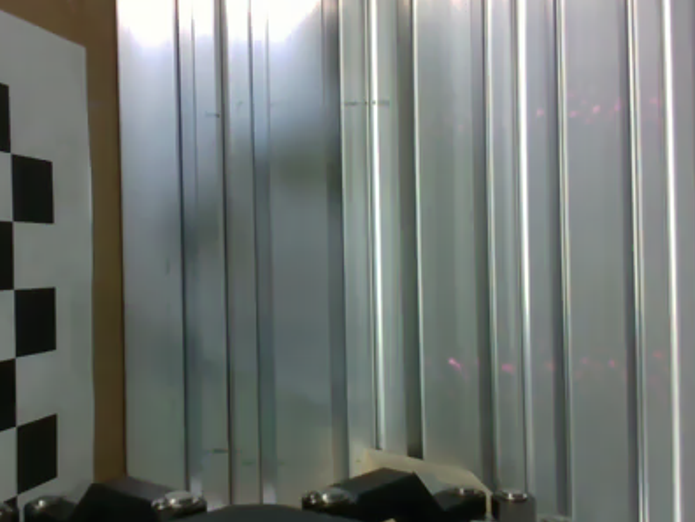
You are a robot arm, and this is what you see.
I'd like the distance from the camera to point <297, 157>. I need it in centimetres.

Approximately 42.7 cm.

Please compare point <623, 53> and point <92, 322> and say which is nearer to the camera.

That would be point <92, 322>.

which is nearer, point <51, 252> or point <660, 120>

It's point <51, 252>.

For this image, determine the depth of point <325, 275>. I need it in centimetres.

About 42.9 cm.

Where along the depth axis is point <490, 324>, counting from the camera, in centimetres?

Depth: 43.9 cm.

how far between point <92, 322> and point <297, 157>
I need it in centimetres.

About 13.9 cm.

